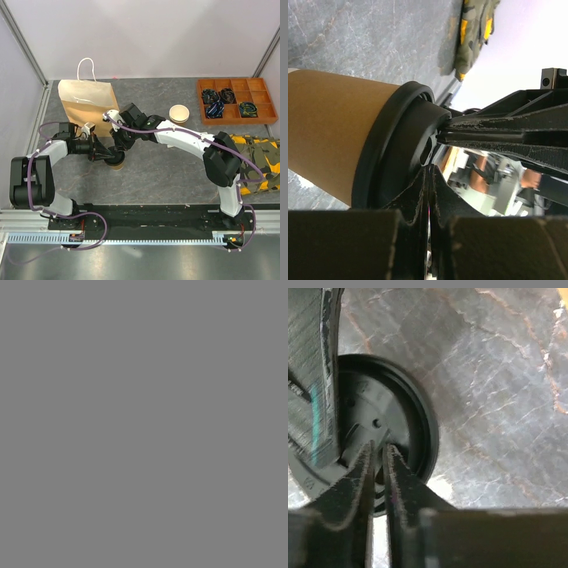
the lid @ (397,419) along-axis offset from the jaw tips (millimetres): 13
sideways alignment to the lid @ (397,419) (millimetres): 9 right
